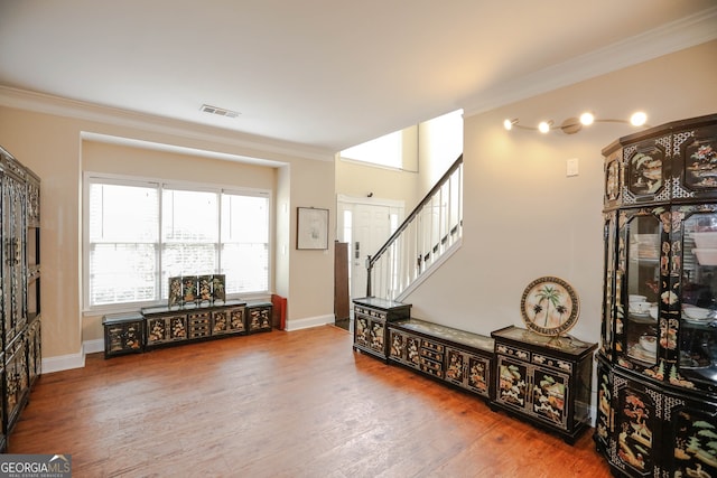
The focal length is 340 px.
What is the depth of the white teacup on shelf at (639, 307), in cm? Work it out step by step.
Opposite edges: (628, 308), (650, 308)
Actual span ≈ 13.2 cm
Span in pixels = 650 - 628 = 22 px
Distance from the camera = focal length · actual span / span in pixels = 340 · 13.2 / 22 = 204.0 cm
